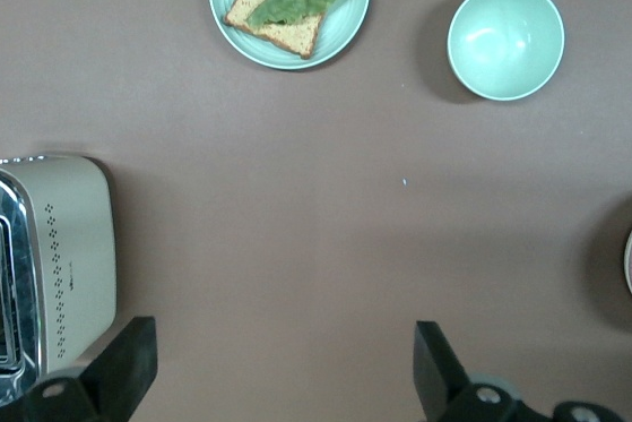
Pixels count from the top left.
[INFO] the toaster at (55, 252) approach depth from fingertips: 28.9cm
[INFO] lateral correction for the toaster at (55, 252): left
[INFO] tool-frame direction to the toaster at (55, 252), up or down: down
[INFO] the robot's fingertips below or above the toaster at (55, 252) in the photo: below
